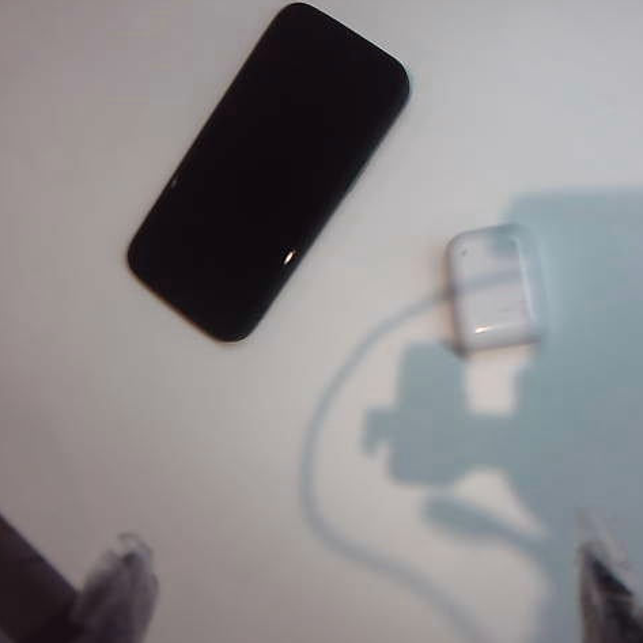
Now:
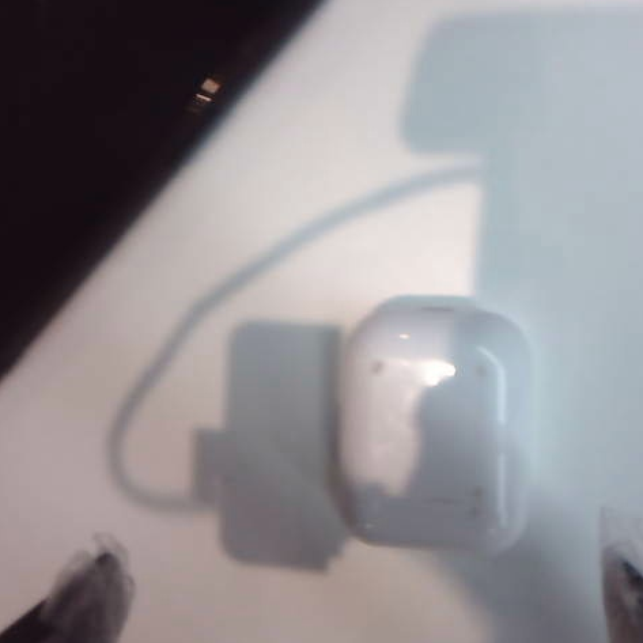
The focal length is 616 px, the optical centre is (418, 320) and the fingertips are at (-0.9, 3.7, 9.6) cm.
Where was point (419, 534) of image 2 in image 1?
[499, 334]
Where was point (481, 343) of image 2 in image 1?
[511, 232]
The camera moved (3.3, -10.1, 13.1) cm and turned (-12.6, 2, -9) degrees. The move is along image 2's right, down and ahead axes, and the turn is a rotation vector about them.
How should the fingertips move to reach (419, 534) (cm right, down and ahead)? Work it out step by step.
In image 1: (499, 334)
Lens distortion: small
Without the rotation = (499, 334) rotated by (12.6, -2, 9) degrees = (486, 209)
Disparity in y = 209 - 534 = -325 px
Pixels from centre = 209 - 320 = -111 px
Depth = (focal length * move down - pixels from centre * move ahead) / disparity = (616 * (-10.1) - (-111) * 13.1) / (-325) = (-6221.6 - (-1454.1)) / (-325) = -4767.5 / (-325) = 14.7 cm
Right of the camera = (x - centre x) * depth / focal length = (419 - 418) * 14.7 / 616 = 0.0 cm
Down from the camera = (y - centre y) * depth / focal length = (534 - 320) * 14.7 / 616 = 5.1 cm
From the fingertips = (right, down, depth) - fingertips = (0.0, 5.1, 14.7) - (-0.9, 3.7, 9.6) = (0.9, 1.4, 5.1) cm
Between the fingers? no
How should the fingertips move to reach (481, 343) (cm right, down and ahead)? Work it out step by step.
In image 1: (511, 232)
Lens distortion: small
Without the rotation = (511, 232) rotated by (12.6, -2, 9) degrees = (518, 104)
Disparity in y = 104 - 343 = -239 px
Pixels from centre = 104 - 320 = -216 px
Depth = (focal length * move down - pixels from centre * move ahead) / disparity = (616 * (-10.1) - (-216) * 13.1) / (-239) = (-6221.6 - (-2829.6)) / (-239) = -3392 / (-239) = 14.2 cm
Right of the camera = (x - centre x) * depth / focal length = (481 - 418) * 14.2 / 616 = 1.5 cm
Down from the camera = (y - centre y) * depth / focal length = (343 - 320) * 14.2 / 616 = 0.5 cm
From the fingertips = (right, down, depth) - fingertips = (1.5, 0.5, 14.2) - (-0.9, 3.7, 9.6) = (2.4, -3.2, 4.6) cm
Between the fingers? no
